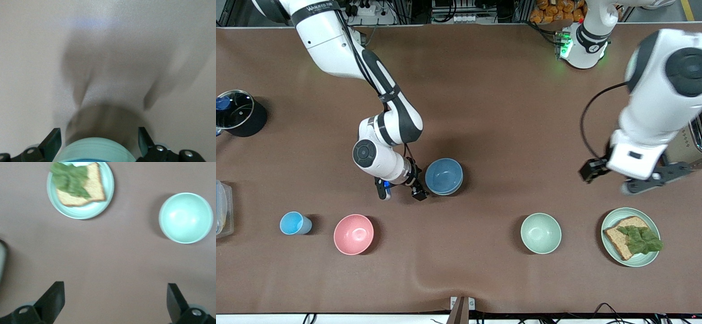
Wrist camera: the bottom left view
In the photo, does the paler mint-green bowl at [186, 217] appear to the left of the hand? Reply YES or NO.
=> NO
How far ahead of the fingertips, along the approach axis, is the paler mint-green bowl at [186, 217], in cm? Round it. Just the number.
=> 35
